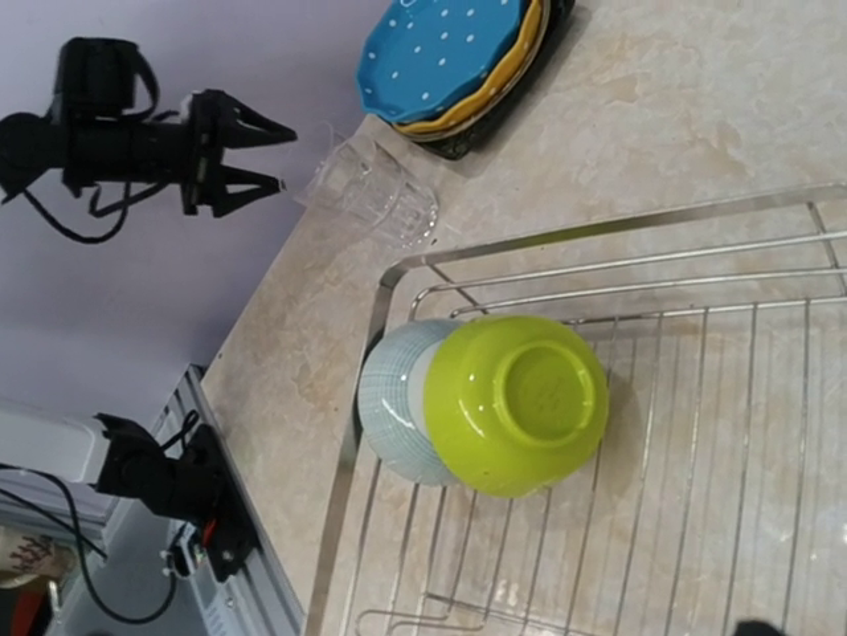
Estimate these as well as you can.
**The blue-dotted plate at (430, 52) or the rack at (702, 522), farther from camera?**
The blue-dotted plate.

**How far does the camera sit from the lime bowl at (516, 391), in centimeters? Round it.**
I'd say 36cm.

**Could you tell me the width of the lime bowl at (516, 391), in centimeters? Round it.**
Looks like 10cm.

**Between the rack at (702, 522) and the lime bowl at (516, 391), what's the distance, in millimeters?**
~132mm

